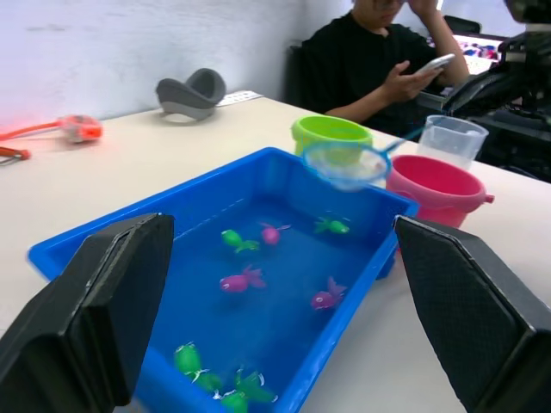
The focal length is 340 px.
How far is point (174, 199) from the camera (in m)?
0.286
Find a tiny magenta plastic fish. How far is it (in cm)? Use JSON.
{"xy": [270, 232], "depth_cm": 35.0}
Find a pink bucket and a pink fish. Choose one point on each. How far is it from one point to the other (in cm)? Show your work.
Pink bucket: at (448, 202), depth ≈ 31.4 cm
Pink fish: at (236, 283), depth ≈ 28.2 cm
Offset in the image plane ≈ 20.7 cm
Depth offset = 31.4 - 28.2 = 3.2 cm
Total distance = sqrt(offset in the image plane^2 + depth offset^2) = sqrt(20.7^2 + 3.2^2) = 20.9 cm
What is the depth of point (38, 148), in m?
0.484
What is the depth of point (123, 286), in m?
0.062
